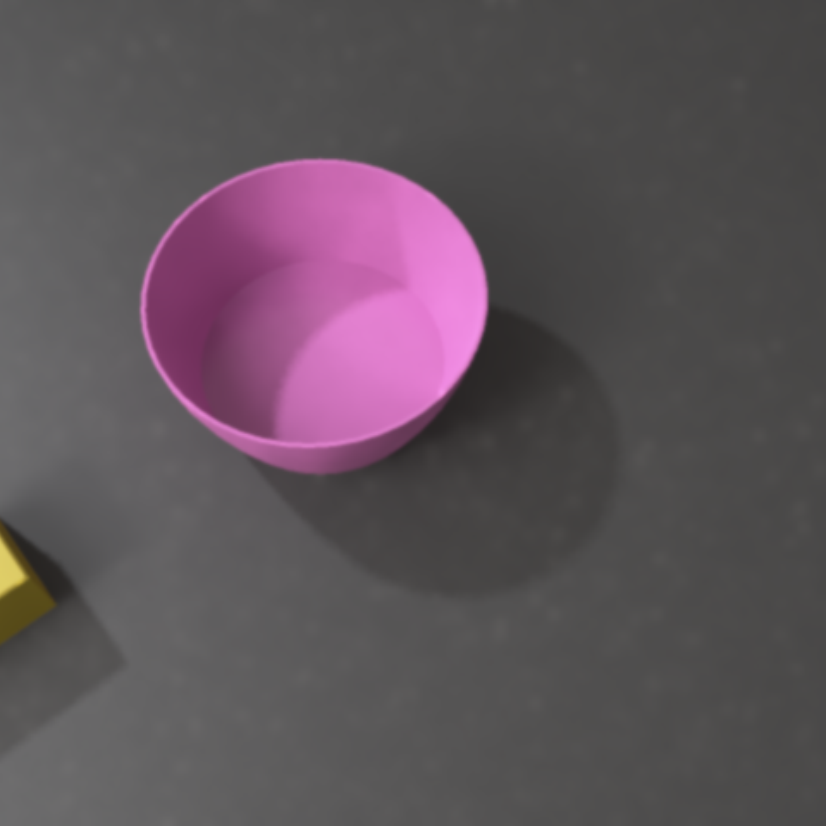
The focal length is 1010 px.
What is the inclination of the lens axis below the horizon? 62°
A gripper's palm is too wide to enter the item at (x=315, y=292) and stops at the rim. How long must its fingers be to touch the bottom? 4.5 cm
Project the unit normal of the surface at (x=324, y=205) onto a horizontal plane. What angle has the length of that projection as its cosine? 14°
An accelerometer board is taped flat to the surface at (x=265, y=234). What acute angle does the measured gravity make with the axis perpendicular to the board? 73°
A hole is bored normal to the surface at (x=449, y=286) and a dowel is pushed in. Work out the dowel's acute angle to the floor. 16°
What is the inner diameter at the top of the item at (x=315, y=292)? 11.6 cm
